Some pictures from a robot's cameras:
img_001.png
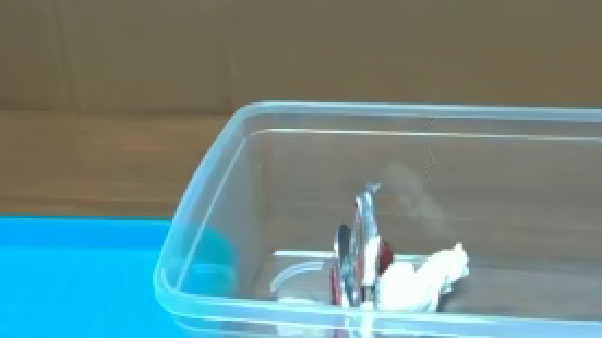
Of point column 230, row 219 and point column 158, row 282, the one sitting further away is point column 230, row 219.
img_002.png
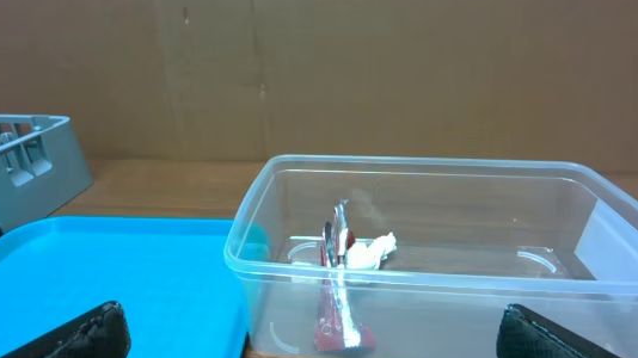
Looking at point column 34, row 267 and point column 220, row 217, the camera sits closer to point column 34, row 267.
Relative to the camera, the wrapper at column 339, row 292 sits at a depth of 251mm.
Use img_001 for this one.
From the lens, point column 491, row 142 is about 394mm away.
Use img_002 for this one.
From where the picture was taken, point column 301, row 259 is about 408mm away.
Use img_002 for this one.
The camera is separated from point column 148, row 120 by 633mm.
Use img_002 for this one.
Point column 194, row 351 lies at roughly 302mm from the camera.
